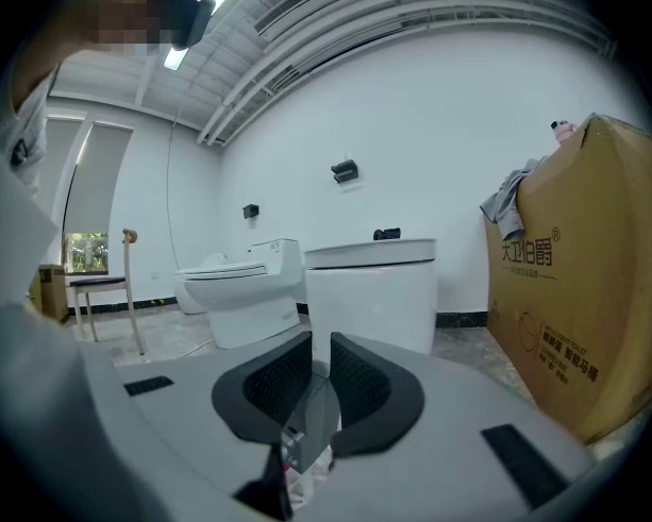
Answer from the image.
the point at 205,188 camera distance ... 2.01 m
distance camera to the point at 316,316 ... 0.32 m
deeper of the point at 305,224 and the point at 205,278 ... the point at 305,224
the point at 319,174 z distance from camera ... 1.18 m
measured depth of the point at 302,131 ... 1.25 m
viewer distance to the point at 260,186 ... 1.57 m
